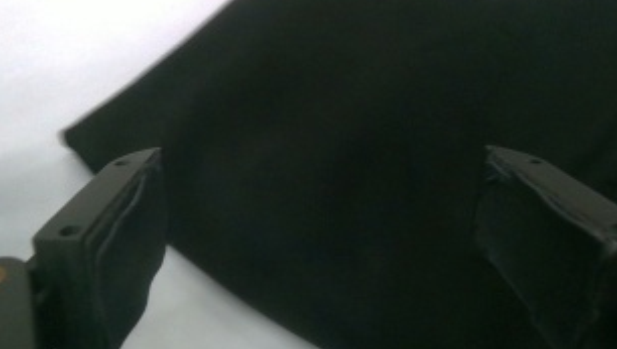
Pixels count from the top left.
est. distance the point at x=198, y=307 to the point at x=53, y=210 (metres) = 0.058
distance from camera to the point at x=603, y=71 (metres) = 0.193
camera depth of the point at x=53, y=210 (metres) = 0.140
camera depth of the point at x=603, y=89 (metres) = 0.189
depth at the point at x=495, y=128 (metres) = 0.175
